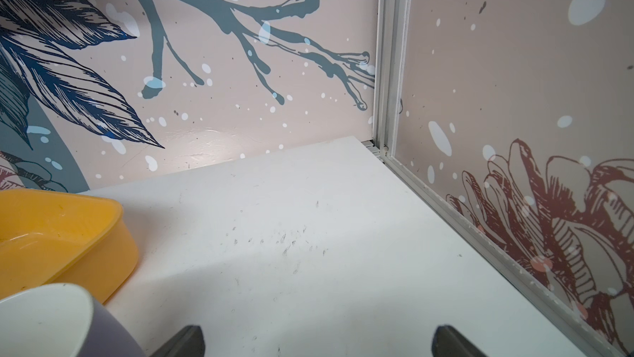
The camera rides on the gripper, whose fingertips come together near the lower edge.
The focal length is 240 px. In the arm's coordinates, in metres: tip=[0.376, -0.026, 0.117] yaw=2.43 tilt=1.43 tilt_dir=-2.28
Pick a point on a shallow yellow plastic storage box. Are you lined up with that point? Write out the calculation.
Shallow yellow plastic storage box: at (47, 236)
Where the gripper would land, going straight down: below the picture
Offset right in the picture ≈ -0.381 m
Offset up in the picture ≈ 0.193 m
Picture right, in the arm's axes = (cos(yaw), sin(yaw)) = (cos(2.43), sin(2.43)) = (-0.757, 0.653)
Picture up, in the arm's axes = (-sin(yaw), cos(yaw)) = (-0.653, -0.757)
Move = offset right × picture right + offset up × picture up = -0.381 × (-0.757, 0.653) + 0.193 × (-0.653, -0.757) = (0.162, -0.395) m
New position = tip + move = (0.376, -0.026) + (0.162, -0.395) = (0.538, -0.421) m
Length of the move = √(0.162² + (-0.395)²) = 0.427 m
Lined up (within 0.02 m)? 0.427 ≥ 0.02, so no
